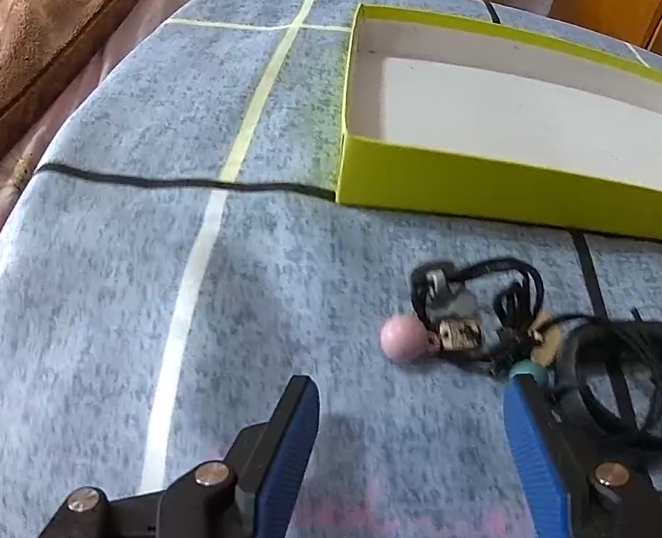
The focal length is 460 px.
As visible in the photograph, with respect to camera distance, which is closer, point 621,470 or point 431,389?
point 621,470

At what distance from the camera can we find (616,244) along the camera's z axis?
179 millimetres

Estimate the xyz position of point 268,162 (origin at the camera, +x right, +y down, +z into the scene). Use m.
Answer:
(-0.028, -0.047, 0.196)

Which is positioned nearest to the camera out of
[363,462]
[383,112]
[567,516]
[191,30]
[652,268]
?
[567,516]

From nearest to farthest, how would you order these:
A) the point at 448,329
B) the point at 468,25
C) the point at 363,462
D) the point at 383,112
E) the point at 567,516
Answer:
the point at 567,516, the point at 363,462, the point at 448,329, the point at 383,112, the point at 468,25

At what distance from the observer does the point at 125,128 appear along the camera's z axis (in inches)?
8.13

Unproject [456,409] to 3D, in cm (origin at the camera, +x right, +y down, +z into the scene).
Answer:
(3.9, 4.4, 13.4)

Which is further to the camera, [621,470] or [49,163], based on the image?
[49,163]

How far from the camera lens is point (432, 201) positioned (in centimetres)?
17.5

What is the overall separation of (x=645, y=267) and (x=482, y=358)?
102 mm

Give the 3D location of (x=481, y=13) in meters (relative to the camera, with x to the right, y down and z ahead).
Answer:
(0.121, -0.221, 0.331)

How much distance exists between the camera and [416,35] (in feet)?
0.842

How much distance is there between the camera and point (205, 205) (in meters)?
0.178

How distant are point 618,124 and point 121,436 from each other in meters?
0.315

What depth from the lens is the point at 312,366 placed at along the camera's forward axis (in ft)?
0.466

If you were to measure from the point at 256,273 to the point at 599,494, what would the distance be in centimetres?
12.8

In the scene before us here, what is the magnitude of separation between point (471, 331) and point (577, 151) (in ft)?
0.472

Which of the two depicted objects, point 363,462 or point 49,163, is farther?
point 49,163

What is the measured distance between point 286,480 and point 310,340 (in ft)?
0.208

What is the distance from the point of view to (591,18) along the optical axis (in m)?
1.101

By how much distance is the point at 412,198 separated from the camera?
17.6 cm

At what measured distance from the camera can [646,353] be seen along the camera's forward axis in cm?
12.6

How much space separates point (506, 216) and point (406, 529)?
0.129 metres
